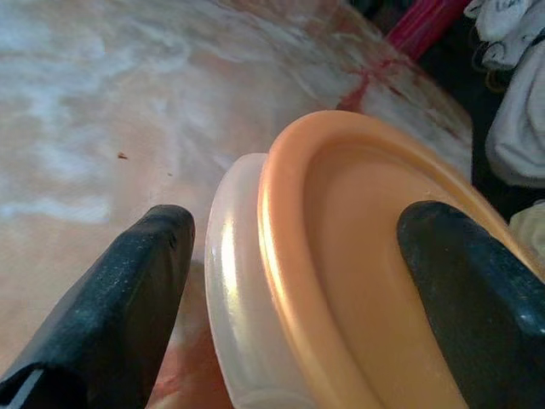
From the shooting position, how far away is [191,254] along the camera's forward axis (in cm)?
10.6

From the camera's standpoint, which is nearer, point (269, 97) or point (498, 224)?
point (498, 224)

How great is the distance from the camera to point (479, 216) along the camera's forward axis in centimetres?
14.5

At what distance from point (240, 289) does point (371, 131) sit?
83 mm

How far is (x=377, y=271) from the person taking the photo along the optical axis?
98mm

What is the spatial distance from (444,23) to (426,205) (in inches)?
22.25

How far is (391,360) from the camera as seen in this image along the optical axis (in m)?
0.083

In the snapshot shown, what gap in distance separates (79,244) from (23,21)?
0.397ft

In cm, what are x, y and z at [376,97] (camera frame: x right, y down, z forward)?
(10.1, -10.8, 35.0)

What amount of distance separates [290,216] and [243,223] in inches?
0.49

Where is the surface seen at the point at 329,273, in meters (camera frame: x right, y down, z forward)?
(0.013, 0.018, 0.087)

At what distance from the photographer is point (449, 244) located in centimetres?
7.9

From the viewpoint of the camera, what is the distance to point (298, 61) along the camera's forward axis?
0.969 feet

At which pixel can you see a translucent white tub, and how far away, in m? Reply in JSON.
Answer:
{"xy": [234, 290], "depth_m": 0.073}

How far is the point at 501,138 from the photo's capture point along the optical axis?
0.509m

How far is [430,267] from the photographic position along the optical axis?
0.290 feet

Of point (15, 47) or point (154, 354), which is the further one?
point (15, 47)

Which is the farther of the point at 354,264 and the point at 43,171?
the point at 43,171
